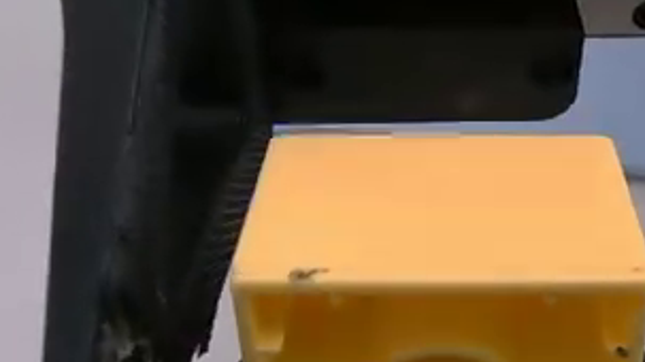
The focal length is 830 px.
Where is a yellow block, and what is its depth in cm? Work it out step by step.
Pixel: (445, 265)
Edge pixels: (243, 357), (643, 357)
Apparent span = 643 − 243 = 400 px
Actual span ≈ 3.1 cm
Distance from the camera = focal length × actual span / apparent span = 830 × 3.1 / 400 = 6.4 cm
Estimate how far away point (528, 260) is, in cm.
6.3
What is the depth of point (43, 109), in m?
0.53
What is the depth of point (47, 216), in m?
0.45
